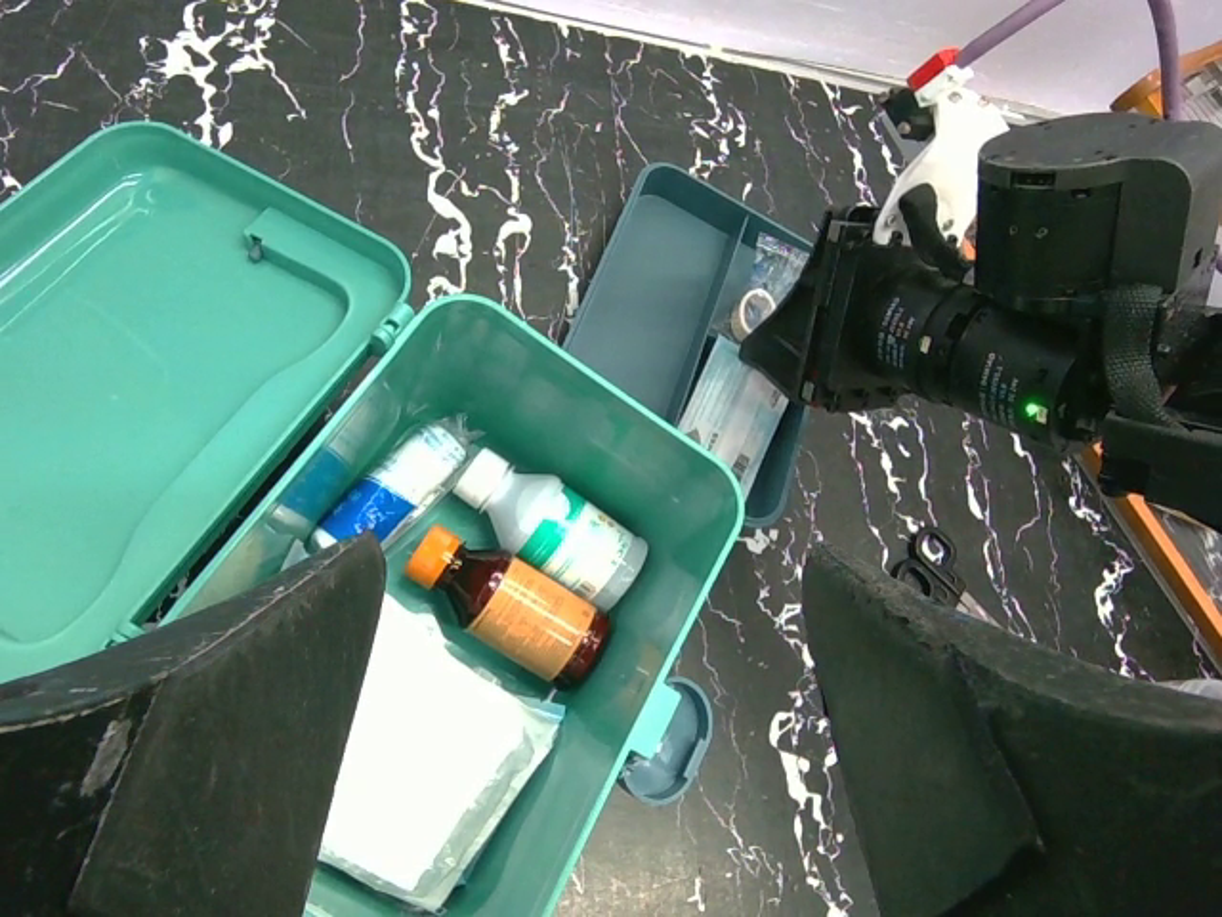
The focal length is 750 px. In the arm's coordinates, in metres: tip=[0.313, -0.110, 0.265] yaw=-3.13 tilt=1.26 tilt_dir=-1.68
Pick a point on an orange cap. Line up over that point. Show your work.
Orange cap: at (434, 553)
Going straight down, the gripper lands at: (442, 655)
Gap right in the image ~ -0.002 m
Gap up in the image ~ 0.050 m
Image right, in the arm's axes = (cos(yaw), sin(yaw)) = (cos(-3.13), sin(-3.13)) = (-1.000, -0.012)
Image up, in the arm's axes = (-sin(yaw), cos(yaw)) = (0.012, -1.000)
Move = gap right * image right + gap up * image up = -0.002 * (-1.000, -0.012) + 0.050 * (0.012, -1.000) = (0.003, -0.050) m
Target = tip + move = (0.313, -0.110) + (0.003, -0.050) = (0.316, -0.160) m
Distance to move = sqrt(0.003**2 + (-0.050)**2) = 0.050 m
Lined up before the move (within 0.02 m)? 0.050 >= 0.02, so no
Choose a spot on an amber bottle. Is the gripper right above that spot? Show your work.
Amber bottle: at (516, 610)
Going straight down, the gripper lands at: (442, 655)
Gap right in the image ~ 0.036 m
Gap up in the image ~ 0.025 m
Image right, in the arm's axes = (cos(yaw), sin(yaw)) = (cos(-3.13), sin(-3.13)) = (-1.000, -0.012)
Image up, in the arm's axes = (-sin(yaw), cos(yaw)) = (0.012, -1.000)
Move = gap right * image right + gap up * image up = 0.036 * (-1.000, -0.012) + 0.025 * (0.012, -1.000) = (-0.036, -0.025) m
Target = tip + move = (0.313, -0.110) + (-0.036, -0.025) = (0.277, -0.135) m
Distance to move = sqrt((-0.036)**2 + (-0.025)**2) = 0.044 m
Lined up (within 0.02 m)? 0.044 >= 0.02, so no
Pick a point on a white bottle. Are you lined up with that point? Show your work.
White bottle: at (545, 524)
Going straight down, the gripper lands at: (442, 655)
Gap right in the image ~ 0.048 m
Gap up in the image ~ 0.067 m
Image right, in the arm's axes = (cos(yaw), sin(yaw)) = (cos(-3.13), sin(-3.13)) = (-1.000, -0.012)
Image up, in the arm's axes = (-sin(yaw), cos(yaw)) = (0.012, -1.000)
Move = gap right * image right + gap up * image up = 0.048 * (-1.000, -0.012) + 0.067 * (0.012, -1.000) = (-0.047, -0.068) m
Target = tip + move = (0.313, -0.110) + (-0.047, -0.068) = (0.266, -0.178) m
Distance to move = sqrt((-0.047)**2 + (-0.068)**2) = 0.083 m
Lined up (within 0.02 m)? 0.083 >= 0.02, so no
